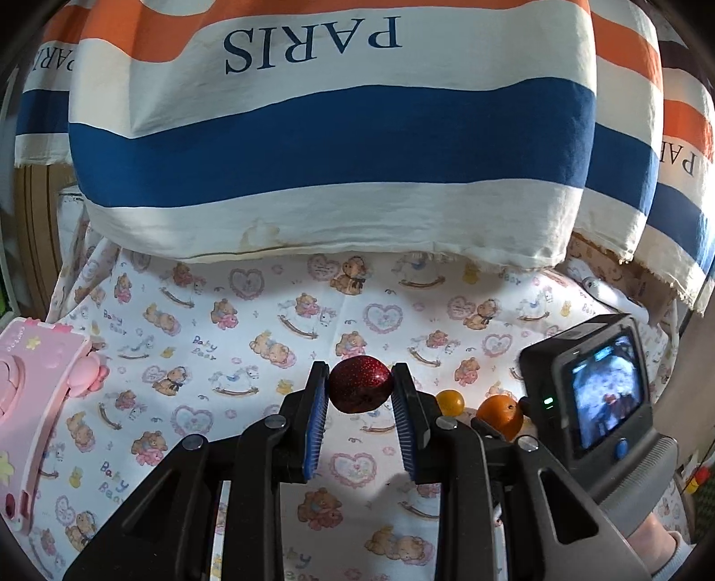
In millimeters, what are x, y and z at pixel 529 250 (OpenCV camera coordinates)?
(90, -21, 123)

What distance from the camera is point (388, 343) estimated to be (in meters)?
0.268

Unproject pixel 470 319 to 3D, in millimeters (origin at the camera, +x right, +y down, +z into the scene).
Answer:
(110, 28, 252)

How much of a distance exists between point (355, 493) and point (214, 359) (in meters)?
0.178

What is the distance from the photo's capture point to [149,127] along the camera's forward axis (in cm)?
13.6

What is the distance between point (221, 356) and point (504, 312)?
28.3 cm

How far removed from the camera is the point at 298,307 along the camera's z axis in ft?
0.834

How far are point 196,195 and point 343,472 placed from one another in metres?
0.225

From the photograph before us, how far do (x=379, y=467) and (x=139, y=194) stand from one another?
274mm

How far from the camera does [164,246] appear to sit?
0.526ft

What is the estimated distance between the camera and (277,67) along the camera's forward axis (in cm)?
13.7

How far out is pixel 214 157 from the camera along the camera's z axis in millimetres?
155

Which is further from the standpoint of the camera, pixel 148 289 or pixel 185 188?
pixel 148 289

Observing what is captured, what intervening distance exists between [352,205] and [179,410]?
8.14 inches

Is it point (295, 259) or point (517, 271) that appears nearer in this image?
point (517, 271)

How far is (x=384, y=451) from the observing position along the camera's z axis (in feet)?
0.642

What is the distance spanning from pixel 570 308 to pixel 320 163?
29.0 cm

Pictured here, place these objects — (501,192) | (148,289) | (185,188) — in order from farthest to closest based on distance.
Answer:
(148,289) → (185,188) → (501,192)

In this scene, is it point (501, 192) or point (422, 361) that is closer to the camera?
point (501, 192)

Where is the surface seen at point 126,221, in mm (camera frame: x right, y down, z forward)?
(-165, -51, 142)

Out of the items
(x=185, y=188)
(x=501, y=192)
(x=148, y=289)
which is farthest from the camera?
(x=148, y=289)

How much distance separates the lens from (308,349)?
266 mm

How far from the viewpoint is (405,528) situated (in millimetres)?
136
